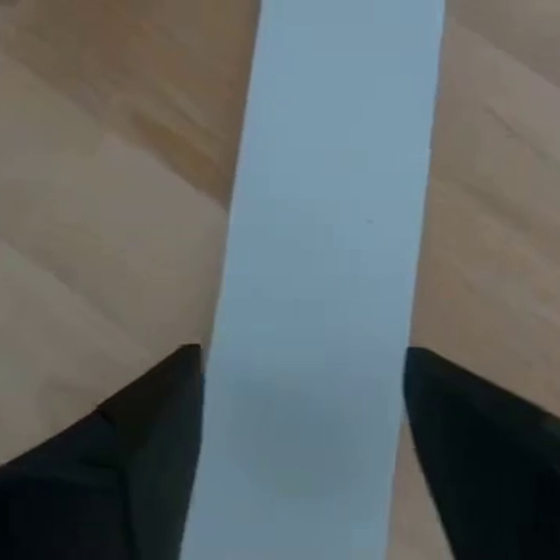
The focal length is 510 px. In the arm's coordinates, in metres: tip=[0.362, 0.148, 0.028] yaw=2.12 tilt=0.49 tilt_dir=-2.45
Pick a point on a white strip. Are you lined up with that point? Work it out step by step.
White strip: pixel (310, 336)
Going straight down, the gripper lands at: (300, 363)
Offset right in the picture ≈ 0.003 m
Offset up in the picture ≈ 0.006 m
Picture right, in the arm's axes = (cos(yaw), sin(yaw)) = (cos(2.12), sin(2.12)) = (-0.522, 0.853)
Picture up, in the arm's axes = (-sin(yaw), cos(yaw)) = (-0.853, -0.522)
Move = offset right × picture right + offset up × picture up = 0.003 × (-0.522, 0.853) + 0.006 × (-0.853, -0.522) = (-0.007, -0.001) m
Target = tip + move = (0.362, 0.148) + (-0.007, -0.001) = (0.355, 0.147) m
Distance to move = √((-0.007)² + (-0.001)²) = 0.007 m
Lined up (within 0.02 m)? 0.007 < 0.02, so yes
